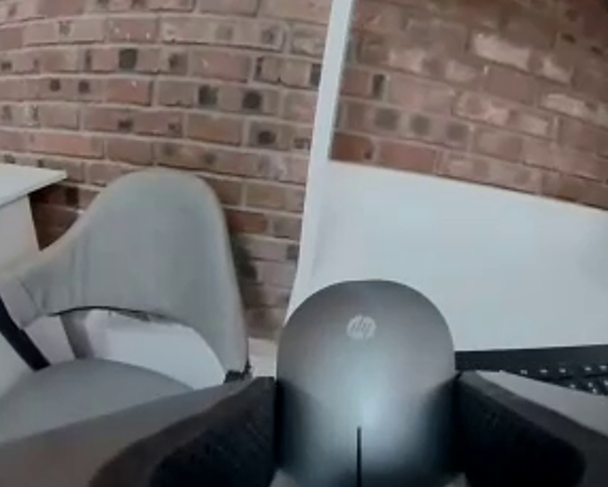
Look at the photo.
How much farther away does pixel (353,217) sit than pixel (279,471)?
Pixel (353,217) is 0.409 m farther back.
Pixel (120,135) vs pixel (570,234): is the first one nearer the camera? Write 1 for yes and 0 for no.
0
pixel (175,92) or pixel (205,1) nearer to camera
Pixel (205,1).
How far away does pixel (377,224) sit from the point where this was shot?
0.484 m or so.
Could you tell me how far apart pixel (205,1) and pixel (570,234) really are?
Straight line: 0.824 m.
